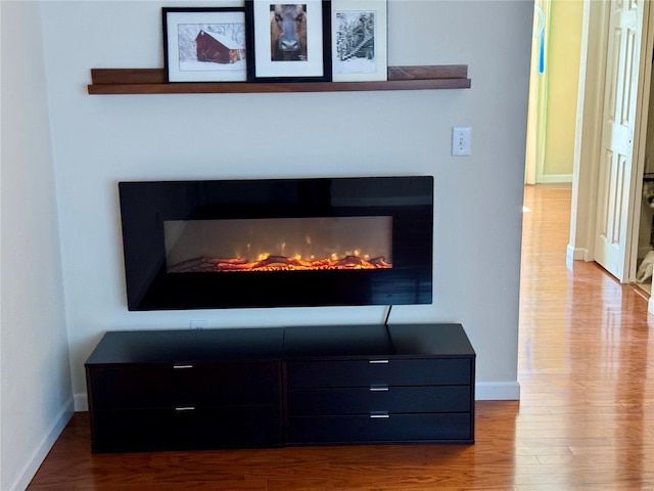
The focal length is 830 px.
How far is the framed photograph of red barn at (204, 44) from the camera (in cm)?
321.1
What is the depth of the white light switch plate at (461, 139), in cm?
337.1
